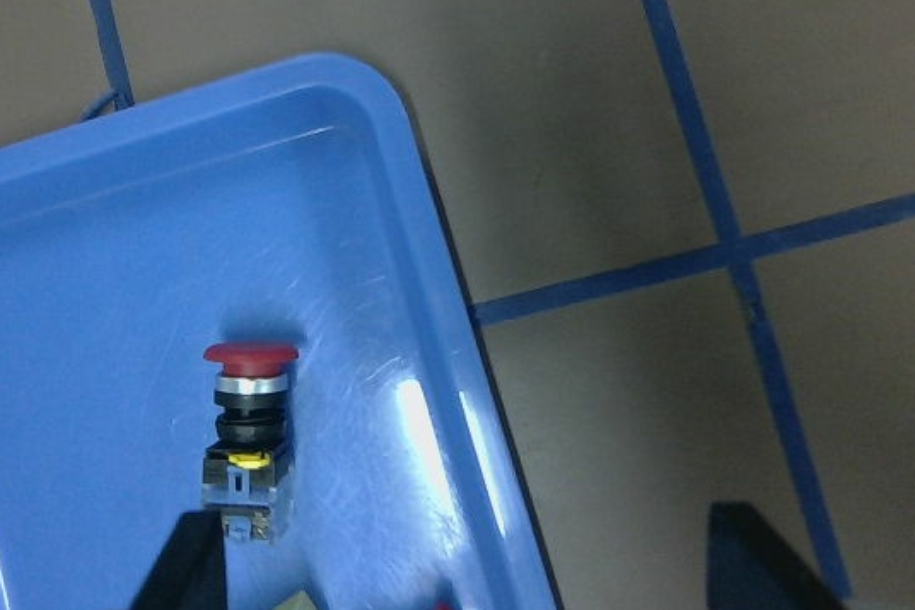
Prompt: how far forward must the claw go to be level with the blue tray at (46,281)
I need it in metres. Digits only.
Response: 0.194

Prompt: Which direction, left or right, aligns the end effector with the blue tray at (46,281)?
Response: left

